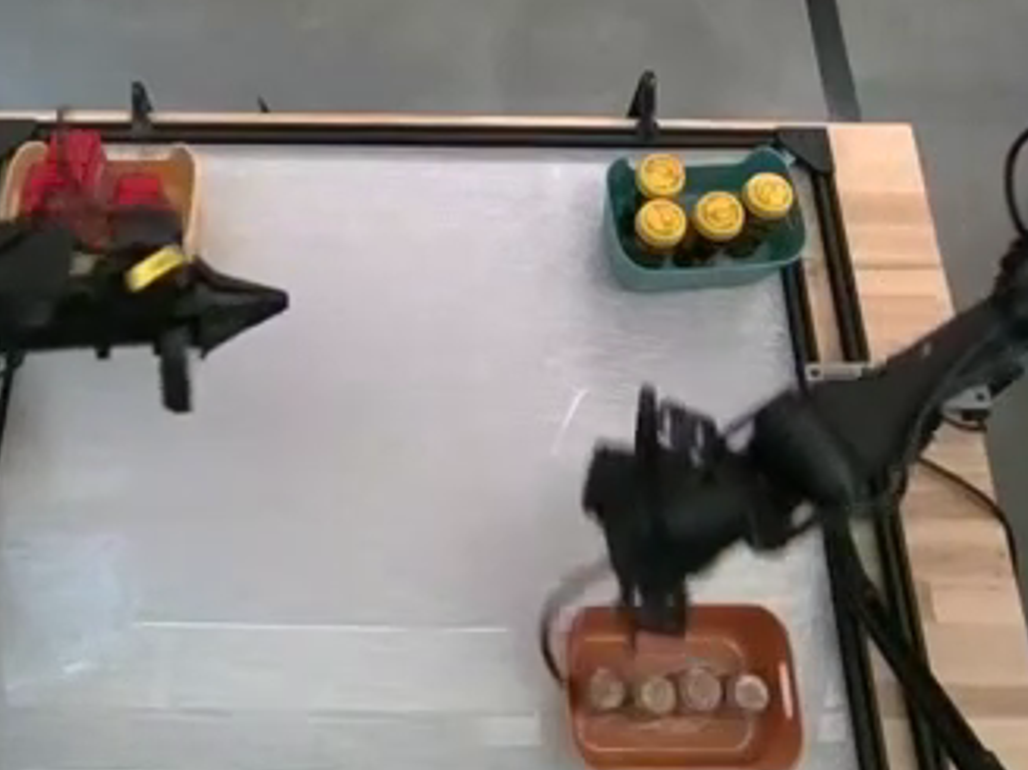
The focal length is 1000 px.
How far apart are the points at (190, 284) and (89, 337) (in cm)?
8.5
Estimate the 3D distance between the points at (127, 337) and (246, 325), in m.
0.09
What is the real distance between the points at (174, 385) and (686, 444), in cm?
40.1
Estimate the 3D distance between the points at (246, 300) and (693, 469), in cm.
35.1
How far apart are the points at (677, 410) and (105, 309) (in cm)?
45.0
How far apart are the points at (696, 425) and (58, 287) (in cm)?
49.7
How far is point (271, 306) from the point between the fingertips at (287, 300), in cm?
1.5
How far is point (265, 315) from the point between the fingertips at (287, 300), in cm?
2.1
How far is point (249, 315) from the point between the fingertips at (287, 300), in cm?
3.3
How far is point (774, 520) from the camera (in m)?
0.63
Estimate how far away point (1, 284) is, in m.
0.64
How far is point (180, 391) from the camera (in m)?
0.69
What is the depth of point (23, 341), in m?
0.72
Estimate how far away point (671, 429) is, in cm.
79.1
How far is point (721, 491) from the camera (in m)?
0.64
